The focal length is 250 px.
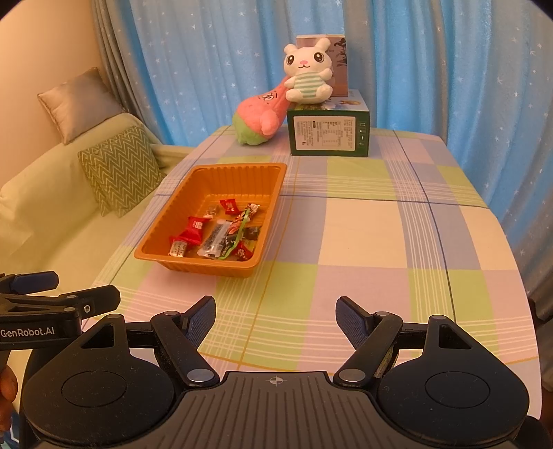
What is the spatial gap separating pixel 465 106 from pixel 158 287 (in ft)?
3.37

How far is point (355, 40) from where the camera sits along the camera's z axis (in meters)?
0.60

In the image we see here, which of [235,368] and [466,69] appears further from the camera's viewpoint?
[466,69]

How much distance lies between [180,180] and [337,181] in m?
0.40

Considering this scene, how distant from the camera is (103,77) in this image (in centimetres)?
115.9

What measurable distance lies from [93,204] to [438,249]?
1.52 m

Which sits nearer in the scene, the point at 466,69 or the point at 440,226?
the point at 440,226

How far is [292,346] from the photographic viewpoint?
0.32 metres

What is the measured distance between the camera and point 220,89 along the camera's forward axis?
1.04 metres

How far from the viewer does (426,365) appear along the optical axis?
2.17 inches

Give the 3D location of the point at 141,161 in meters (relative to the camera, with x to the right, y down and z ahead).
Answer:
(-0.707, -0.412, 1.200)

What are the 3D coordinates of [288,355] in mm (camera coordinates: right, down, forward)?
(16, 149, 308)

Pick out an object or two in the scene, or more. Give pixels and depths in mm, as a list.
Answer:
- green box (328, 134): 599 mm
- orange plastic tray (166, 224): 445 mm
- pink plush (263, 115): 654 mm
- white rabbit plush (309, 74): 535 mm

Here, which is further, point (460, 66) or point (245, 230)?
point (460, 66)

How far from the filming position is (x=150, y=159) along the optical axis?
1.25 meters

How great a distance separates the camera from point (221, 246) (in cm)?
42.5

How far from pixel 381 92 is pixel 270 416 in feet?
3.16

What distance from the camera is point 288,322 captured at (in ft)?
1.12
